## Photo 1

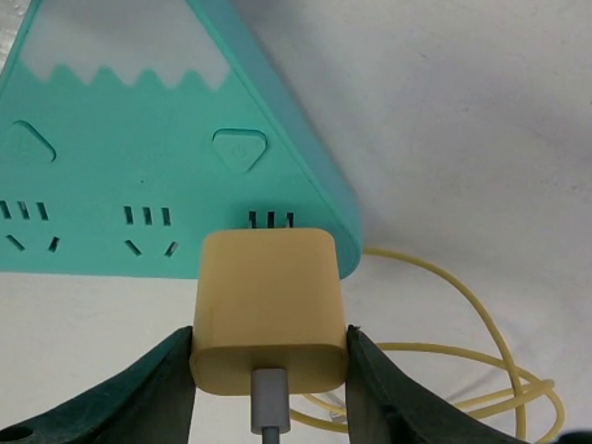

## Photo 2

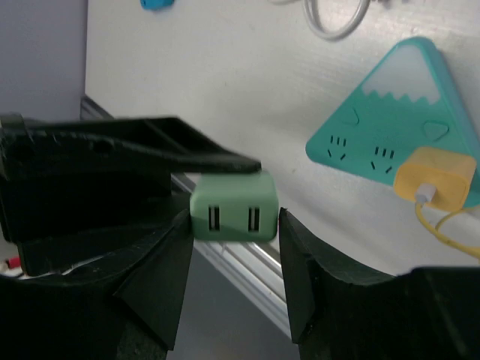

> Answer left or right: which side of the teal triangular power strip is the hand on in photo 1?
right
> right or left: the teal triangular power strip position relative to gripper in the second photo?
right
